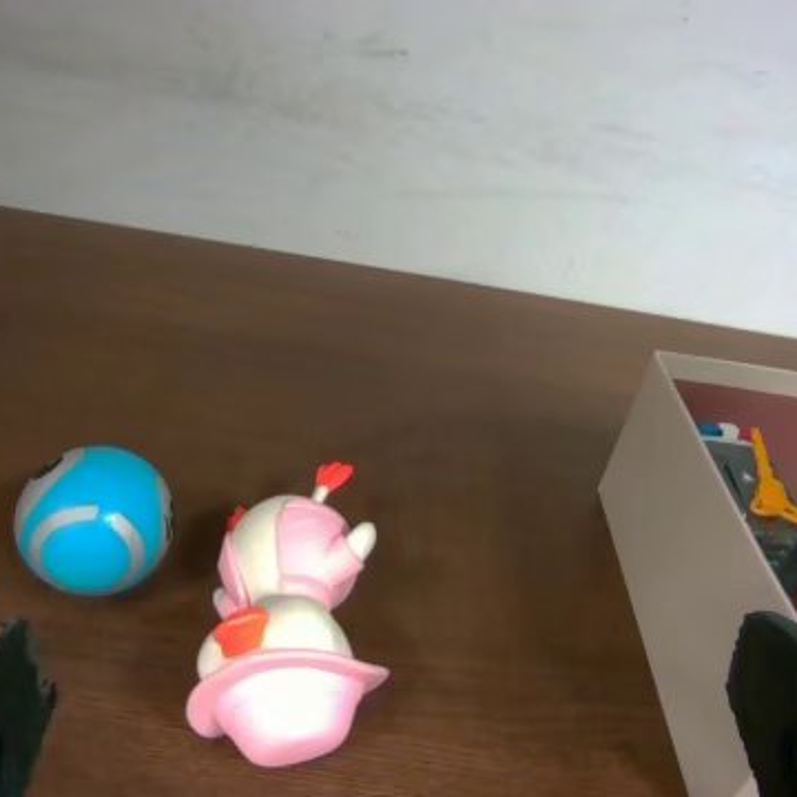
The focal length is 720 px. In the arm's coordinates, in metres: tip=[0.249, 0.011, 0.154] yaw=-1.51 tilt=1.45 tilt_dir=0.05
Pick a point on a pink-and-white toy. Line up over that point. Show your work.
Pink-and-white toy: at (284, 685)
Going straight down, the gripper lands: below the picture
Gap right in the picture ≈ -0.015 m
Gap up in the picture ≈ 0.080 m
Picture right, in the arm's axes = (cos(yaw), sin(yaw)) = (cos(-1.51), sin(-1.51)) = (0.061, -0.998)
Picture up, in the arm's axes = (-sin(yaw), cos(yaw)) = (0.998, 0.061)
Move = gap right · picture right + gap up · picture up = -0.015 · (0.061, -0.998) + 0.080 · (0.998, 0.061) = (0.079, 0.020) m
New position = tip + move = (0.249, 0.011) + (0.079, 0.020) = (0.328, 0.031) m
Distance to move = √(0.079² + 0.020²) = 0.081 m
Lined up before the move (within 0.02 m)? 0.081 ≥ 0.02, so no
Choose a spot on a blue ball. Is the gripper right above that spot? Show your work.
Blue ball: at (96, 501)
Going straight down, the gripper lands: below the picture
Gap right in the picture ≈ -0.095 m
Gap up in the picture ≈ 0.140 m
Picture right, in the arm's axes = (cos(yaw), sin(yaw)) = (cos(-1.51), sin(-1.51)) = (0.061, -0.998)
Picture up, in the arm's axes = (-sin(yaw), cos(yaw)) = (0.998, 0.061)
Move = gap right · picture right + gap up · picture up = -0.095 · (0.061, -0.998) + 0.140 · (0.998, 0.061) = (0.134, 0.103) m
New position = tip + move = (0.249, 0.011) + (0.134, 0.103) = (0.383, 0.114) m
Distance to move = √(0.134² + 0.103²) = 0.169 m
Lined up (within 0.02 m)? 0.169 ≥ 0.02, so no
